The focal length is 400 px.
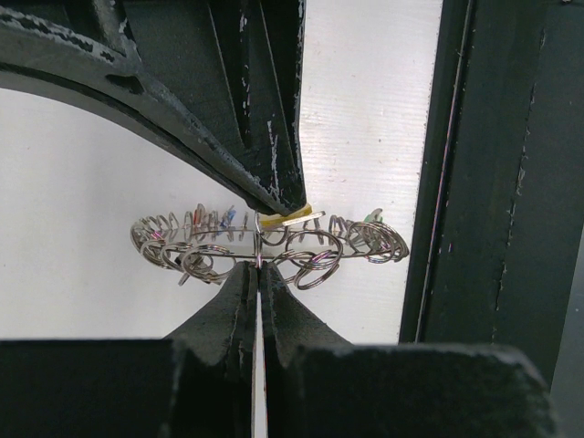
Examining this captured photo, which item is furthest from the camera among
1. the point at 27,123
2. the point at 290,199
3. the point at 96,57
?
the point at 27,123

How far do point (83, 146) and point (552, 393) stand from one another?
511 mm

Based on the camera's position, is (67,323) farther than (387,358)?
Yes

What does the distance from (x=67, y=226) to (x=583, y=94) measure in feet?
1.63

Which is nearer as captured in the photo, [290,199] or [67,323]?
[290,199]

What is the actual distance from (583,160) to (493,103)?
0.10 m

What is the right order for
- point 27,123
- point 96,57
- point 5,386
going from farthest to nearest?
point 27,123 → point 96,57 → point 5,386

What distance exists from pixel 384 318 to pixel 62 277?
316 mm

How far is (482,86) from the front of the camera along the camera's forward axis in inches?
14.72

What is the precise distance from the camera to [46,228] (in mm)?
367

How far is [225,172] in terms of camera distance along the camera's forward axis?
0.13 meters

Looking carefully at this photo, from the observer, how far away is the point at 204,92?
0.12 meters

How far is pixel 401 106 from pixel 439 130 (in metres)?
0.04

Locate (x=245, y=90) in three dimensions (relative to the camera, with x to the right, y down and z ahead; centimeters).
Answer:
(-1.6, -4.2, 12.9)

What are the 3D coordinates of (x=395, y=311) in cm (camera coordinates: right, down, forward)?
(9.8, 8.9, 38.6)

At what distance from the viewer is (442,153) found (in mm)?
378

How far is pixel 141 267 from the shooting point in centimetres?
37.4

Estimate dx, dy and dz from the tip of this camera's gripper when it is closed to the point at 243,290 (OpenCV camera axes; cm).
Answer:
(-0.2, 0.0, -3.9)

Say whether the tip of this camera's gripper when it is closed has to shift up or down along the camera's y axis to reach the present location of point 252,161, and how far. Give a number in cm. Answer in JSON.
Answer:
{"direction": "up", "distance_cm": 3.9}

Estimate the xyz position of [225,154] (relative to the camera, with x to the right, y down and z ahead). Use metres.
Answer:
(-0.021, -0.021, 0.127)

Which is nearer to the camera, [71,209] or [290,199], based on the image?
[290,199]

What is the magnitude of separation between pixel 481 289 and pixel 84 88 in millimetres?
384

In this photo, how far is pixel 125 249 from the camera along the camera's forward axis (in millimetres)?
372

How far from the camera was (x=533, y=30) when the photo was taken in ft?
1.22

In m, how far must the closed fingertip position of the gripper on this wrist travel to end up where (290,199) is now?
0.03

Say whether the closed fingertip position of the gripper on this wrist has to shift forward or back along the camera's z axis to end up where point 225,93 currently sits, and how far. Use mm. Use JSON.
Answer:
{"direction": "back", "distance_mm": 23}

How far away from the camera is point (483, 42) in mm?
371
